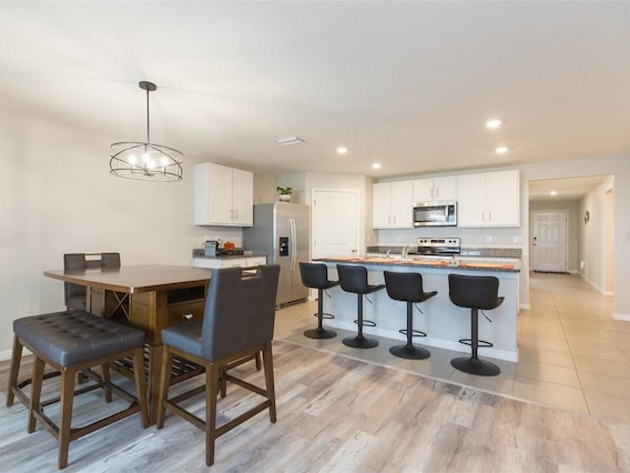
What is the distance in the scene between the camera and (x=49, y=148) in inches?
133

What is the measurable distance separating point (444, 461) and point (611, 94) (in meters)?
3.07

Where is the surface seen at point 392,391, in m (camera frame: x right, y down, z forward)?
(0.59, 1.19, 2.49)

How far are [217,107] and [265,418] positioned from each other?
260cm

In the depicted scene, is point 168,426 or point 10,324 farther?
point 10,324

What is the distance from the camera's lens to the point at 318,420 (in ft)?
6.90

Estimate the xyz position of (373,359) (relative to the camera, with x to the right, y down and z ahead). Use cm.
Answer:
(56, 119, 312)

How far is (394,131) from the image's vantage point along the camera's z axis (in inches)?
143

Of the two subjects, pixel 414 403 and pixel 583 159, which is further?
pixel 583 159

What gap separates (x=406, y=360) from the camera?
3.09 m

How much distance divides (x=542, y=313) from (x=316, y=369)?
402 centimetres

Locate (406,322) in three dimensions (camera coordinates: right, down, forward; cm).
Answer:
(103, 97, 366)

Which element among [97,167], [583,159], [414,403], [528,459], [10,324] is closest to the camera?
[528,459]

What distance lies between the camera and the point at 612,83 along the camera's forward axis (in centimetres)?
247

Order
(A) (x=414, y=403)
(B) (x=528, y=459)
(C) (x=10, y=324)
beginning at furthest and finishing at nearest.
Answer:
1. (C) (x=10, y=324)
2. (A) (x=414, y=403)
3. (B) (x=528, y=459)

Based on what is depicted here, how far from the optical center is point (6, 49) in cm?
204

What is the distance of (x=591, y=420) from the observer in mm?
2105

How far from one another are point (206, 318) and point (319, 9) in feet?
5.69

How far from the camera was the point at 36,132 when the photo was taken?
328cm

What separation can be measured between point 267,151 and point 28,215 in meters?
2.76

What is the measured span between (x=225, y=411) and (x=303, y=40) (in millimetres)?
2457

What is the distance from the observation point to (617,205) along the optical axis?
4.58 meters

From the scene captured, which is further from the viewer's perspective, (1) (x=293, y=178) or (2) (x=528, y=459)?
(1) (x=293, y=178)
